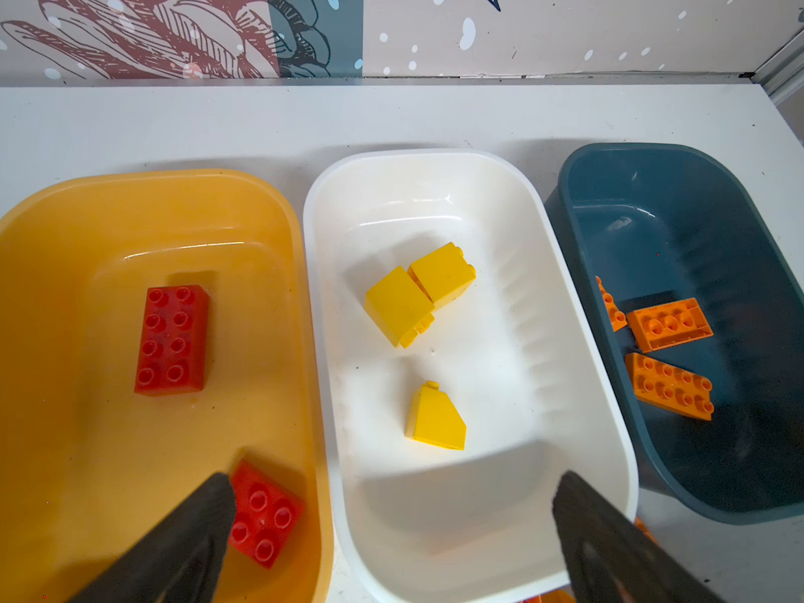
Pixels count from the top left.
in the picture, is the yellow lego at (435, 423) down or up relative to the dark teal container at (656, 222)? Answer in JSON.

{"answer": "down"}

In image coordinates, must the white rounded-rectangle plastic tray at (445, 524) move up or down to reach the dark teal container at (656, 222)? Answer in JSON.

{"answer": "up"}

is the white rounded-rectangle plastic tray at (445, 524) right of your jaws? Answer in JSON.

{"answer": true}

right or left: to end up in the horizontal centre of the frame, which way does the orange lego at (676, 390) move? Answer in JSON.

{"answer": "left"}

